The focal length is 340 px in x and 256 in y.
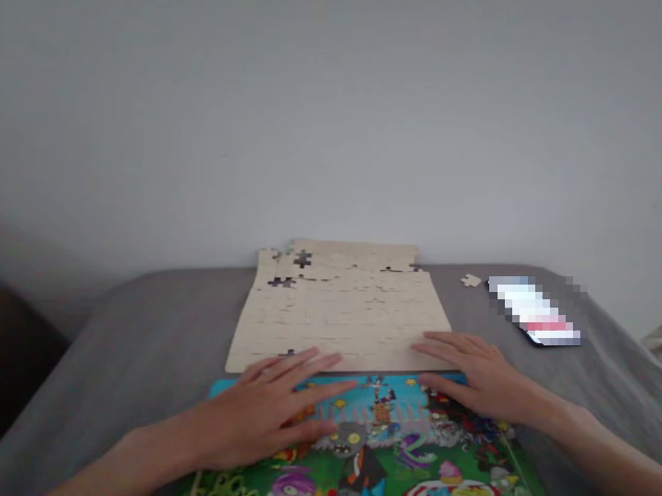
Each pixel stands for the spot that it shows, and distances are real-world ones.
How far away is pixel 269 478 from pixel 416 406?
0.501ft

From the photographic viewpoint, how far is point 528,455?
0.884 ft

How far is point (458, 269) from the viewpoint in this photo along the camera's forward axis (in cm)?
54.8

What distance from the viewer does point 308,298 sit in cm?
46.9

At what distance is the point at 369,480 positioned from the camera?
0.833 ft

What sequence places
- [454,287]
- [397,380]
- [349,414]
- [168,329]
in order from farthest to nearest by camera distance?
[454,287] > [168,329] > [397,380] > [349,414]

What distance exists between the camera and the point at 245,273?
1.644 feet

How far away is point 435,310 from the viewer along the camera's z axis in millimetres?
452

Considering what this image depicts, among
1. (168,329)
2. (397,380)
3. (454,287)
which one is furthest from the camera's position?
(454,287)

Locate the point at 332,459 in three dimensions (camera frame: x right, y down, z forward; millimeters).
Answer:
(2, 244, 270)

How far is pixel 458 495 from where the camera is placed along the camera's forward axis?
241 millimetres

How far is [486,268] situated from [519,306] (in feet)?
0.34

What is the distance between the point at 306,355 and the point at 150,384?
0.519 feet

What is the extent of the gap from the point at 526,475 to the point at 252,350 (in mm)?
306

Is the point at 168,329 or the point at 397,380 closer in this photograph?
the point at 397,380

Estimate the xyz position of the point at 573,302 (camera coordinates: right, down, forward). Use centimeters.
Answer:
(36.6, 10.8, 46.2)

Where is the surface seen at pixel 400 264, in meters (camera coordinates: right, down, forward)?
(0.113, 0.037, 0.528)

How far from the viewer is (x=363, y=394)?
332 mm

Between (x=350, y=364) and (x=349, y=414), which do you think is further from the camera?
(x=350, y=364)

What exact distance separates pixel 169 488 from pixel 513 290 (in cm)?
49.2

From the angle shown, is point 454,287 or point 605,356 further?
point 454,287

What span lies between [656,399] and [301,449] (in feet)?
1.27

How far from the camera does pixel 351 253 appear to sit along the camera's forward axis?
529 millimetres
